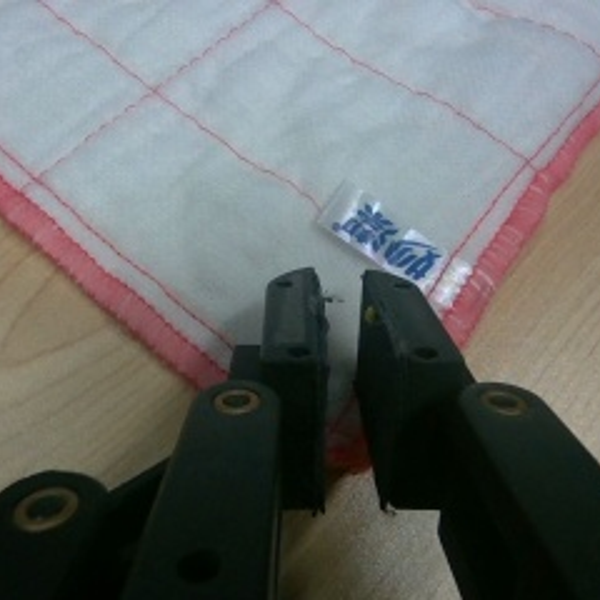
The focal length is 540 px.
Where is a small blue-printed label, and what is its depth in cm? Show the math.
Position in the image: (356, 218)
Edge pixels: (330, 199), (435, 271)
Size in the image = √((435 − 330)² + (271 − 199)²) = 127 px
Real size ≈ 3.0 cm
Distance = focal length × real size ÷ size in the image = 540 × 3.0 ÷ 127 = 12.8 cm
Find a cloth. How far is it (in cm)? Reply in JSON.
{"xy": [161, 126], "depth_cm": 13.5}
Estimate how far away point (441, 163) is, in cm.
13.9
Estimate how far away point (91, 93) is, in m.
0.14
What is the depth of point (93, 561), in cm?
5.5
